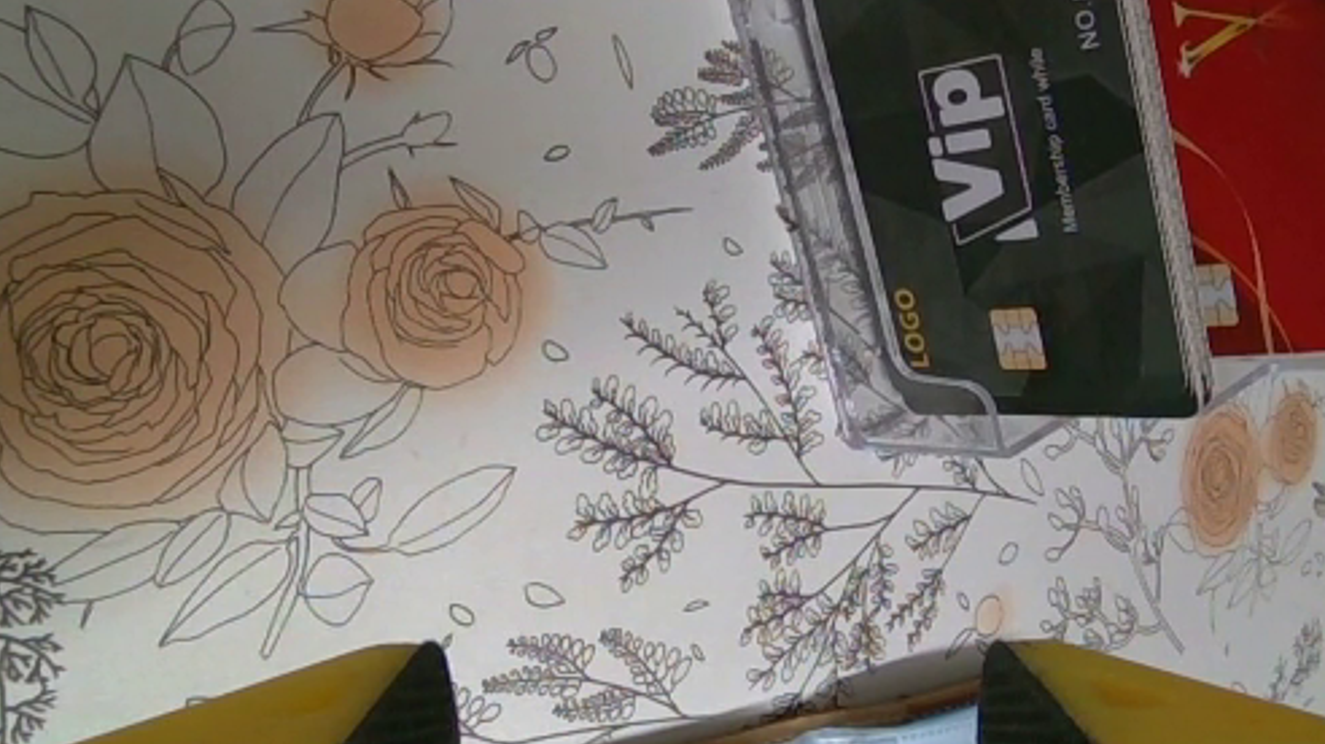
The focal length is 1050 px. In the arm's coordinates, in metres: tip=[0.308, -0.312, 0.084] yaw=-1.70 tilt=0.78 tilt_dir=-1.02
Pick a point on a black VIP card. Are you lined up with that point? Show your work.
Black VIP card: pixel (1011, 144)
Going straight down, the gripper lands at: (420, 558)
Offset right in the picture ~ 0.082 m
Offset up in the picture ~ 0.059 m
Picture right, in the arm's axes = (cos(yaw), sin(yaw)) = (cos(-1.70), sin(-1.70)) = (-0.129, -0.992)
Picture up, in the arm's axes = (-sin(yaw), cos(yaw)) = (0.992, -0.129)
Move = offset right * picture right + offset up * picture up = 0.082 * (-0.129, -0.992) + 0.059 * (0.992, -0.129) = (0.048, -0.089) m
New position = tip + move = (0.308, -0.312) + (0.048, -0.089) = (0.356, -0.401) m
Length of the move = sqrt(0.048**2 + (-0.089)**2) = 0.101 m
Lined up (within 0.02 m)? 0.101 >= 0.02, so no
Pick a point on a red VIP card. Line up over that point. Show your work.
Red VIP card: pixel (1267, 63)
Going straight down, the gripper lands at: (420, 558)
Offset right in the picture ~ 0.108 m
Offset up in the picture ~ 0.070 m
Picture right, in the arm's axes = (cos(yaw), sin(yaw)) = (cos(-1.70), sin(-1.70)) = (-0.129, -0.992)
Picture up, in the arm's axes = (-sin(yaw), cos(yaw)) = (0.992, -0.129)
Move = offset right * picture right + offset up * picture up = 0.108 * (-0.129, -0.992) + 0.070 * (0.992, -0.129) = (0.056, -0.116) m
New position = tip + move = (0.308, -0.312) + (0.056, -0.116) = (0.364, -0.428) m
Length of the move = sqrt(0.056**2 + (-0.116)**2) = 0.129 m
Lined up to begin with (within 0.02 m)? 0.129 >= 0.02, so no
